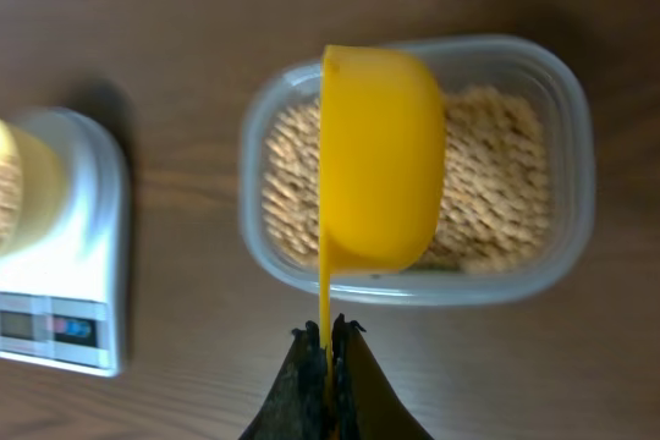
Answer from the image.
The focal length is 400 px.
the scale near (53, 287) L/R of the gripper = Left.
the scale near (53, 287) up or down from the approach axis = Down.
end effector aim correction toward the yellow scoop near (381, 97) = 2 centimetres right; 6 centimetres up.
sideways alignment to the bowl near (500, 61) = 8 centimetres right.
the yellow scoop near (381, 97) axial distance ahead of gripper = 3 centimetres.
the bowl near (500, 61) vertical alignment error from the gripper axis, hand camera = 6 centimetres up.
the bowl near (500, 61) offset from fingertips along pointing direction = 12 centimetres.
